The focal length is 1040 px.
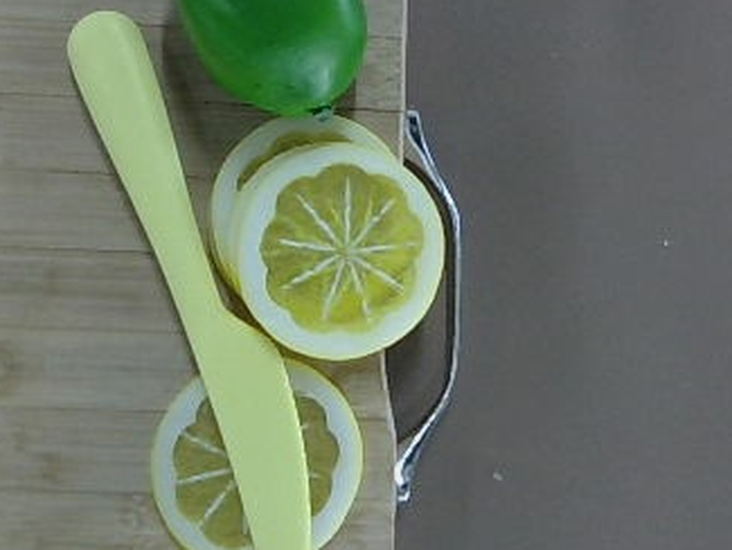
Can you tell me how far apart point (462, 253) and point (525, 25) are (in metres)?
0.076

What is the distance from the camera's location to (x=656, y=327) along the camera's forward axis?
0.326m

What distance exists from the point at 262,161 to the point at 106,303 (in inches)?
2.38

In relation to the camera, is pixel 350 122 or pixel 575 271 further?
pixel 575 271

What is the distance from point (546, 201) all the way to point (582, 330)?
0.041 m

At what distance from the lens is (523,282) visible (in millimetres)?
324

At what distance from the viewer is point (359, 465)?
11.77 inches

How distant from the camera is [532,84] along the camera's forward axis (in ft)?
1.069

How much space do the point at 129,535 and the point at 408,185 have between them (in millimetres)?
125

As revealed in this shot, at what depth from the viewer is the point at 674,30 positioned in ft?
1.080

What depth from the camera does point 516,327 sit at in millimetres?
323

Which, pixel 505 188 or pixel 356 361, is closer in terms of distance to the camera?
pixel 356 361

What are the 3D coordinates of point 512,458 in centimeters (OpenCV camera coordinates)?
(4.4, 5.5, 32.2)

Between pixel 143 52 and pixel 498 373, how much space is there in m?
0.143

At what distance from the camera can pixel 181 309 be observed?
0.293 m

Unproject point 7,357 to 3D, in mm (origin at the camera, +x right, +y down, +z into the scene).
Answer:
(-102, 23, 298)

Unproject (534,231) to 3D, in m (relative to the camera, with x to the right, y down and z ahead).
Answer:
(0.052, -0.014, 0.325)

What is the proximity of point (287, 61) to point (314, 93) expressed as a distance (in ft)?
0.040

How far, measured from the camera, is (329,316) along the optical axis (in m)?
0.287

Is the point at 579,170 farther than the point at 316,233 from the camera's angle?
Yes

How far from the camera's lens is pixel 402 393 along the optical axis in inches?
12.53
